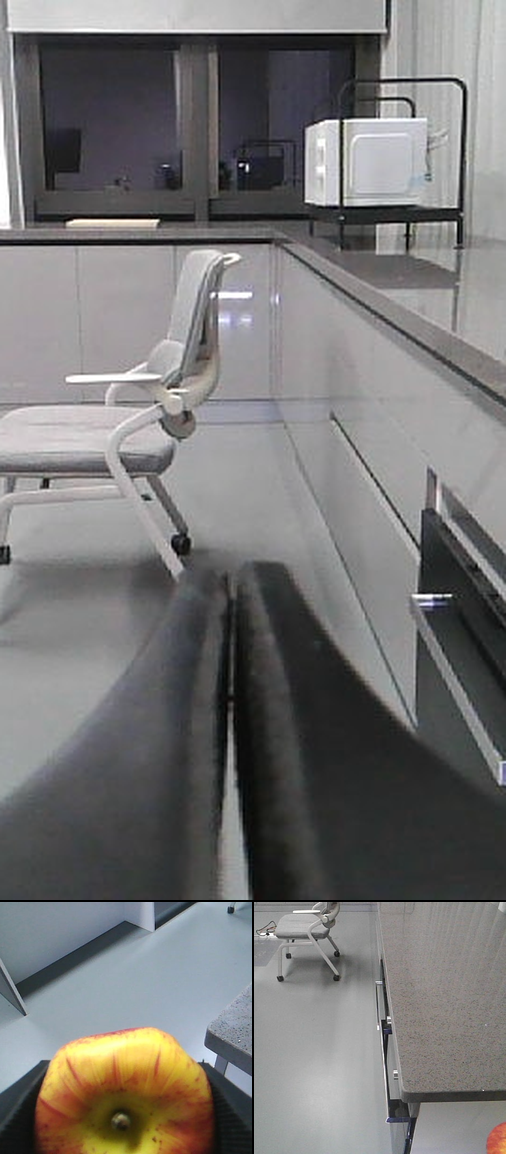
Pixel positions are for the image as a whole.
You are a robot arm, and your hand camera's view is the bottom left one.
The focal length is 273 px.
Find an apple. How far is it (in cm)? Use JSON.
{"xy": [124, 1093], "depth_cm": 8.7}
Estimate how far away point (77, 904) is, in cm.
194.0
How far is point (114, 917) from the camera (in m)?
2.25
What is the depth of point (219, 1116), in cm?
8.7
